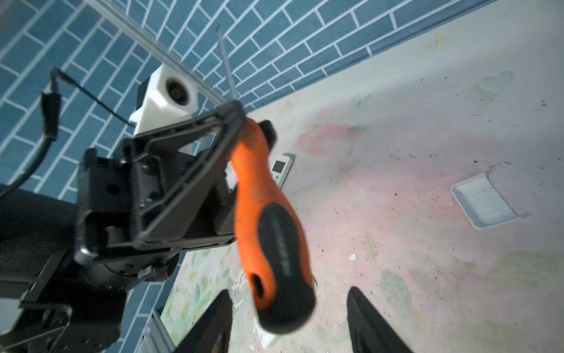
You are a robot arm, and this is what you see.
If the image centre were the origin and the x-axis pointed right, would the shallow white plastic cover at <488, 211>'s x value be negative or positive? positive
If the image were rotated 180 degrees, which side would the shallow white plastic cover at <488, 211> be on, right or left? left
